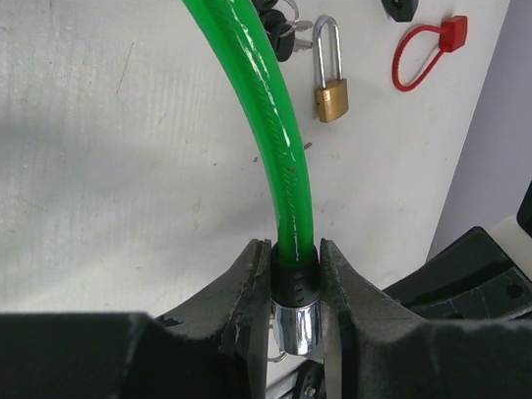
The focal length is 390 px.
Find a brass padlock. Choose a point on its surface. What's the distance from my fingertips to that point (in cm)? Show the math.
Where the fingertips would meet: at (296, 248), depth: about 14.9 cm
Brass padlock: at (331, 93), depth: about 28.8 cm
Ahead = object depth - fingertip depth = 28.8 - 14.9 = 13.9 cm
Right of the fingertips: about 2.6 cm
Down from the fingertips: about -9.9 cm
Distance = sqrt(ahead^2 + right^2 + down^2) = sqrt(13.9^2 + 2.6^2 + (-9.9)^2) = 17.3 cm
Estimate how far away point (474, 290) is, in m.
0.201
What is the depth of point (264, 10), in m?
0.221
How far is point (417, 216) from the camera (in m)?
0.582
